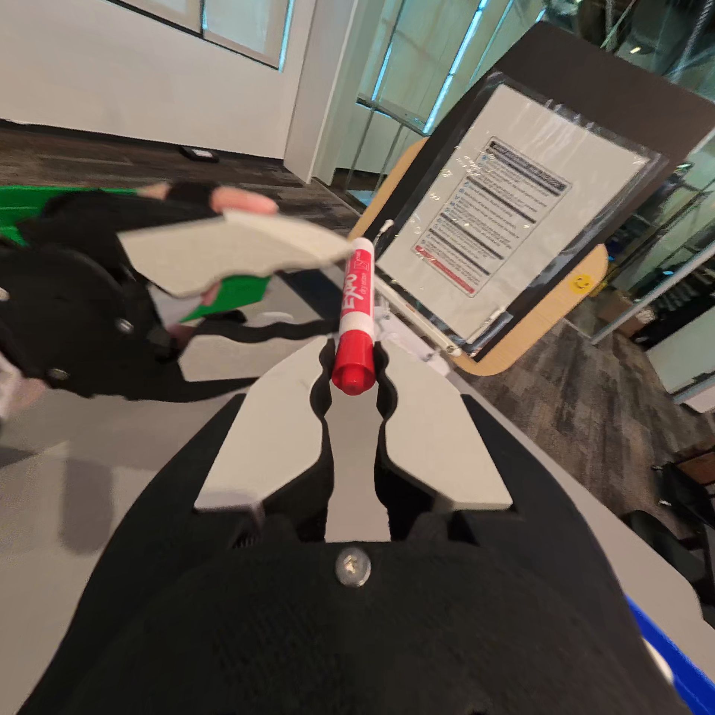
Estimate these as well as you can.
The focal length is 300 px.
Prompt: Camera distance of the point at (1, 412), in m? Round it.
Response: 0.11m

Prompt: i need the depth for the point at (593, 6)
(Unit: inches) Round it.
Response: 158in

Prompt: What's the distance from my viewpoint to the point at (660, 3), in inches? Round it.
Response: 148in

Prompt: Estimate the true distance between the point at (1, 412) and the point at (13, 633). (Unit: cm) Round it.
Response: 24cm

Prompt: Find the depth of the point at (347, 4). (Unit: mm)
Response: 2376mm

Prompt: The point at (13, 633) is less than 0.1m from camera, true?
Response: No

